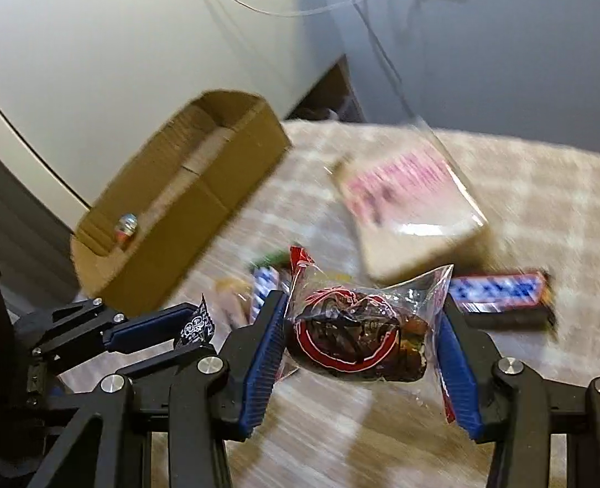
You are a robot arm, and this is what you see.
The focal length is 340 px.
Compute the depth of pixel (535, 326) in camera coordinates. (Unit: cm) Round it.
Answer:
16 cm
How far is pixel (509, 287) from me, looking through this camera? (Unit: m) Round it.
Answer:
0.16 m
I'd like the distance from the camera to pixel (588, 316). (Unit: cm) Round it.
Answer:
14 cm
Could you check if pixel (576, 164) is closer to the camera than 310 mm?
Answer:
Yes
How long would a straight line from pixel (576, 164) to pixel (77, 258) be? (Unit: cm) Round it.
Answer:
49 cm
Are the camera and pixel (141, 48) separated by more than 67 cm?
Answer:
No
